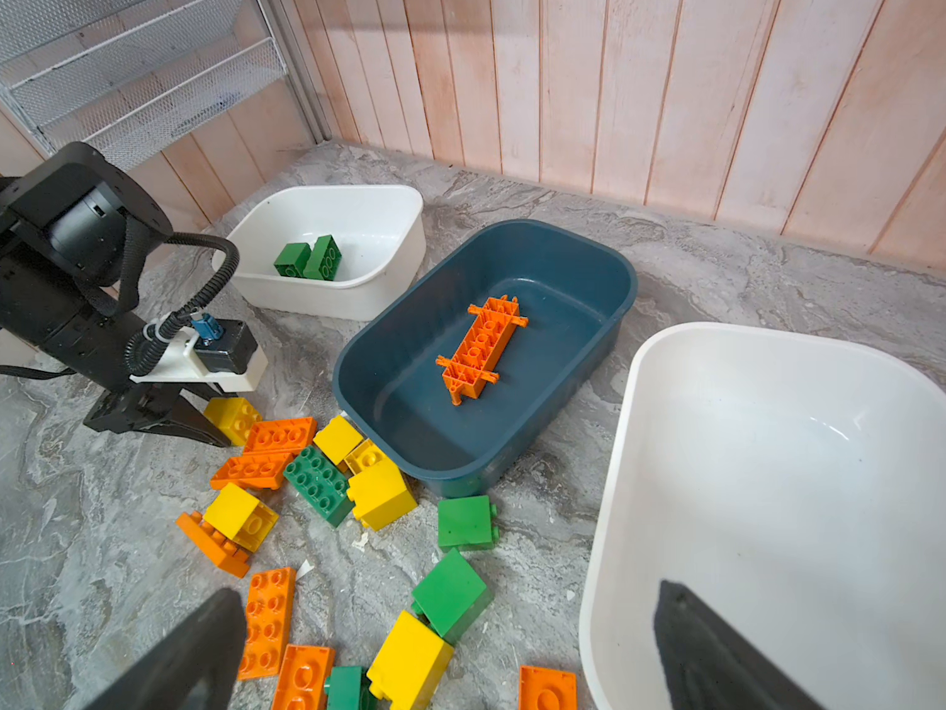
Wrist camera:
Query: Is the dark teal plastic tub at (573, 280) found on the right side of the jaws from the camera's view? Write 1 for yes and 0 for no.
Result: 1
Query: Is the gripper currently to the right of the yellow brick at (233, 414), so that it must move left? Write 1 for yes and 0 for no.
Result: 1
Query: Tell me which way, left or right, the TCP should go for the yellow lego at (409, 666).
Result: Left.
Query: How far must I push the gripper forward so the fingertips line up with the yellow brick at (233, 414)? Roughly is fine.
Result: About 27 cm.
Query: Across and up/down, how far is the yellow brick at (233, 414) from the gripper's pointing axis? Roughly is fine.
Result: 19 cm to the left and 12 cm down.
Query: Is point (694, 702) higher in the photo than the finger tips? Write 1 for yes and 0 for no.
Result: 0.
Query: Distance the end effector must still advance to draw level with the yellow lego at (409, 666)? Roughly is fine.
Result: About 8 cm.
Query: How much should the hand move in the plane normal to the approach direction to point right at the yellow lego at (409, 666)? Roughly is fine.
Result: 2 cm to the left and 17 cm down.
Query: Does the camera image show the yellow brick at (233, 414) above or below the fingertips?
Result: Above.
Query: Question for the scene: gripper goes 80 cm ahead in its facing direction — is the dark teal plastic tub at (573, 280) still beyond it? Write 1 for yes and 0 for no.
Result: 0
